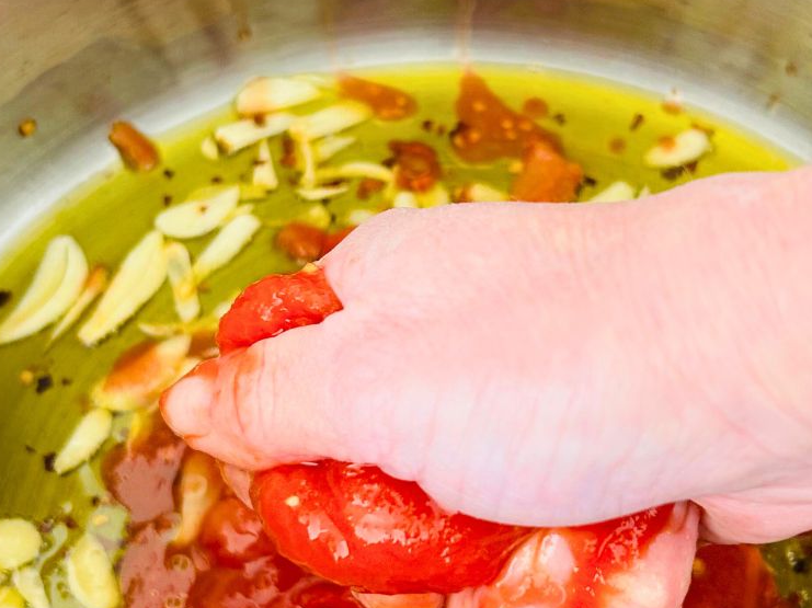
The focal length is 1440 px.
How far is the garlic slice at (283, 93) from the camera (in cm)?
33.5
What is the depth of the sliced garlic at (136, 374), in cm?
30.6
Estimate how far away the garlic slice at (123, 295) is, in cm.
31.5
